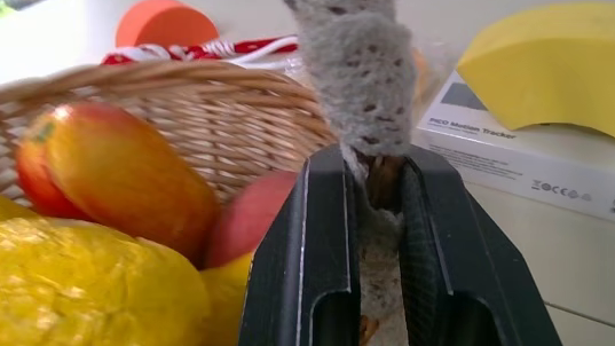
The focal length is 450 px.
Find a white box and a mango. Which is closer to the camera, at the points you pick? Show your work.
White box: at (565, 166), depth ≈ 24.5 cm
Mango: at (94, 162), depth ≈ 16.5 cm
Comparison: 16.5 < 24.5
Closer to the camera: mango
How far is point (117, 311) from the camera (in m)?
0.118
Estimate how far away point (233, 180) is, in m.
0.237
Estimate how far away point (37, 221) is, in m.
0.139
